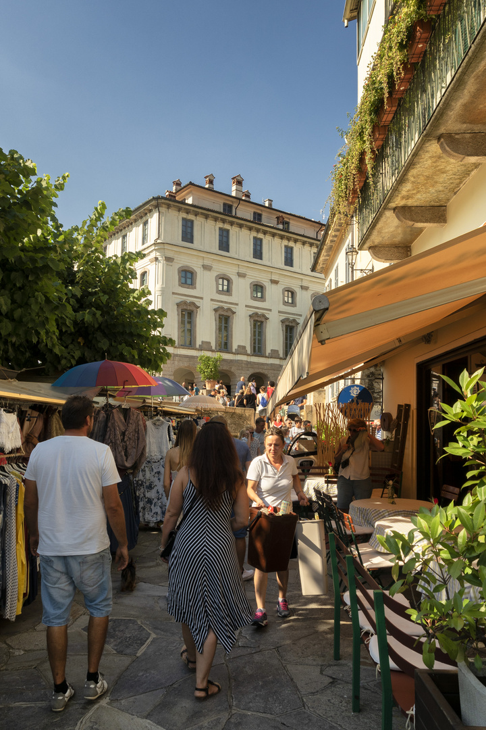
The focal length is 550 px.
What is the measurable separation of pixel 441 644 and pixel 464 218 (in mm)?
4971

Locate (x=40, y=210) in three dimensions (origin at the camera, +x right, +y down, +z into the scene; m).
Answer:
(-2.60, -1.98, 7.04)

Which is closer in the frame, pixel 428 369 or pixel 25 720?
pixel 25 720

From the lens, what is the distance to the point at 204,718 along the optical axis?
3.04 meters

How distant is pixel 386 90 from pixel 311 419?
17230 mm

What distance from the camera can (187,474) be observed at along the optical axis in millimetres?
3551

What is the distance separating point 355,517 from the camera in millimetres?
5887

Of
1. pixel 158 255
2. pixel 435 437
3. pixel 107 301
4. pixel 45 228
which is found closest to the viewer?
pixel 435 437

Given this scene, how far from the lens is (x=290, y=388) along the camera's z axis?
4047 millimetres

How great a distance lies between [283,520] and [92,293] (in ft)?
26.6

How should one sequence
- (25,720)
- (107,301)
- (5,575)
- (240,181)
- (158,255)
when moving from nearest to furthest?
(25,720) < (5,575) < (107,301) < (158,255) < (240,181)

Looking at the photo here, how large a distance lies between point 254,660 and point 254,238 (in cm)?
4104

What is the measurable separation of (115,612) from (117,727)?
196cm

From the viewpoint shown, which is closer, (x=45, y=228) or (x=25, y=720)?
(x=25, y=720)

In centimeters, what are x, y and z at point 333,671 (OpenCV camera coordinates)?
(59, 201, 360)

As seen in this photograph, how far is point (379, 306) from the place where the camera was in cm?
355

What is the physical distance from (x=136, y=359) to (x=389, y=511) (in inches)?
292

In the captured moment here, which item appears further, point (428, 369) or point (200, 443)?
point (428, 369)

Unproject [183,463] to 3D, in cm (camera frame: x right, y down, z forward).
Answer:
(-59, 98, 543)

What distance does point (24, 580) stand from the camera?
435 cm

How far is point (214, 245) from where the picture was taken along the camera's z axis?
134 ft

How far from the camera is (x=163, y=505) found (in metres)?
8.22

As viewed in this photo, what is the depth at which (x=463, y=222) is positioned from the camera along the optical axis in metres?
5.67
